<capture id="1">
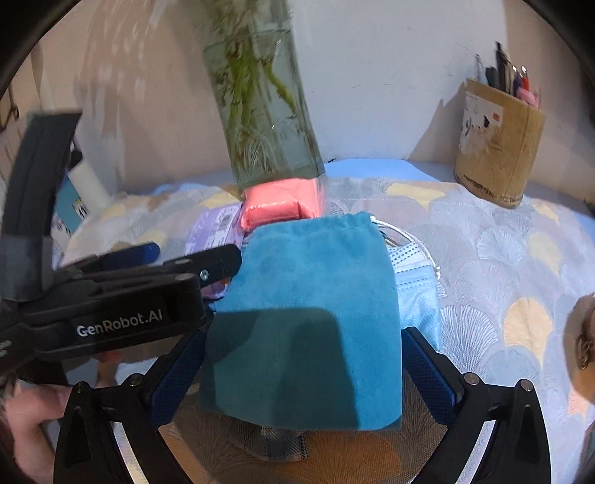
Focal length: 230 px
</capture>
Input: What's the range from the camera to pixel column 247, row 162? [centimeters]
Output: 20.0cm.
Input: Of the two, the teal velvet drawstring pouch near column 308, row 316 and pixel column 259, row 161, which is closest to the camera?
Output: The teal velvet drawstring pouch near column 308, row 316.
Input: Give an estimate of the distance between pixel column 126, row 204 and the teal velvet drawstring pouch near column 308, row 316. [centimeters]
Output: 32.8cm.
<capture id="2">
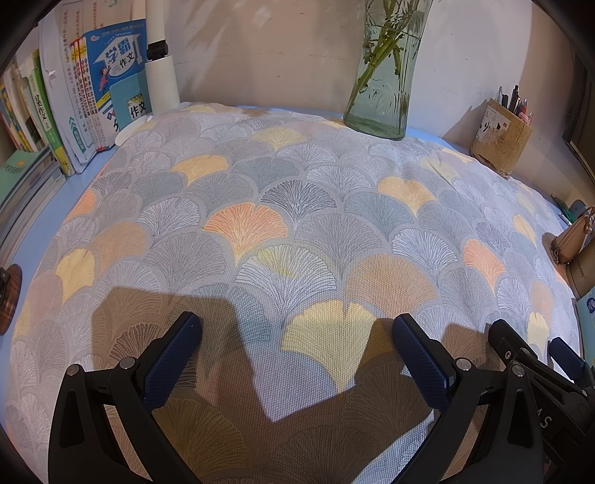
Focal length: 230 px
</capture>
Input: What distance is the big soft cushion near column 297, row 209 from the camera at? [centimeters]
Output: 16.1cm.
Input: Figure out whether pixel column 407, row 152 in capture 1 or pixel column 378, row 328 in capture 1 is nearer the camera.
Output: Pixel column 378, row 328 in capture 1.
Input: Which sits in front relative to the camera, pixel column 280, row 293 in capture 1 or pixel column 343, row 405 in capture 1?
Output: Pixel column 343, row 405 in capture 1.
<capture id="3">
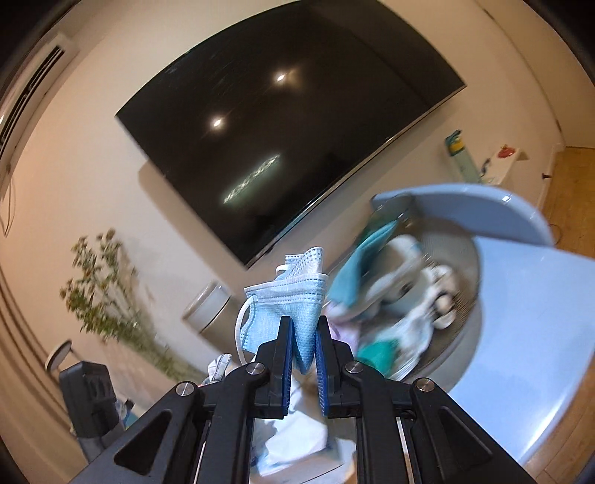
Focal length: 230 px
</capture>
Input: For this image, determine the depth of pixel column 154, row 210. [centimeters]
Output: 50.5cm.
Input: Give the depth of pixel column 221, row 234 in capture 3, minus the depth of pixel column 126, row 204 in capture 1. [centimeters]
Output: 19.3cm.
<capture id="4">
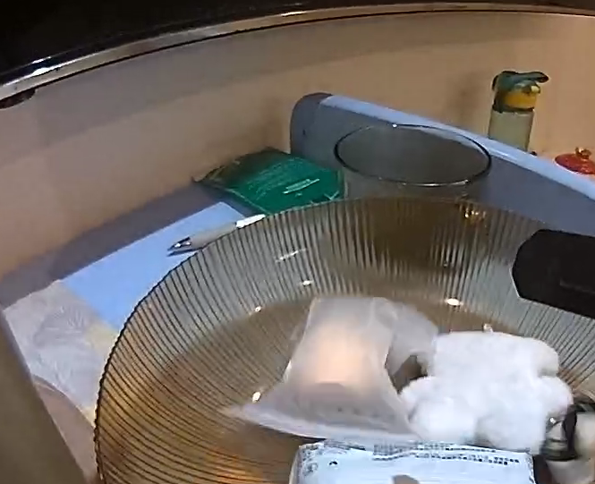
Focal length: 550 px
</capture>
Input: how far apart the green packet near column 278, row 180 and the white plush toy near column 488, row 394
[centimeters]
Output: 29.6cm.
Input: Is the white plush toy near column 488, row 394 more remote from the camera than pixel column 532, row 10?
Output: No.
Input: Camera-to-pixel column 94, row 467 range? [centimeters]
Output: 17.4cm.
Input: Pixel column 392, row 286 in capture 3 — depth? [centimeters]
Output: 21.3cm.
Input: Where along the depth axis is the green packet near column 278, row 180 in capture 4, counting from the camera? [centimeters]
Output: 47.7cm.
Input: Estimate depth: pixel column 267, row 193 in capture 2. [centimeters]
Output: 17.0cm.
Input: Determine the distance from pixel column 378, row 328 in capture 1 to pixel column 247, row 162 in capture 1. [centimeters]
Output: 18.5cm.
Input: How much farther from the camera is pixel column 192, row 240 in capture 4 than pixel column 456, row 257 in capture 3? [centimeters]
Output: 17.2cm.
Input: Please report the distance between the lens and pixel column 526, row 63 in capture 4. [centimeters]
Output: 83.1cm.
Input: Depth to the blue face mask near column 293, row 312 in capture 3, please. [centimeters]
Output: 12.5cm.
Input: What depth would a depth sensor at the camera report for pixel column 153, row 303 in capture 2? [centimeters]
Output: 10.9cm.
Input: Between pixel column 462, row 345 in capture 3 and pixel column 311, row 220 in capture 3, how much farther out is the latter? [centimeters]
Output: 39.8cm.
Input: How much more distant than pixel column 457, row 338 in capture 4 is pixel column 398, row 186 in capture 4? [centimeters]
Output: 5.3cm.
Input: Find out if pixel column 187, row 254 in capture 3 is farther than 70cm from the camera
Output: No.
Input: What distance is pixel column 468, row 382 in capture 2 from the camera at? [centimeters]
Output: 5.0cm.
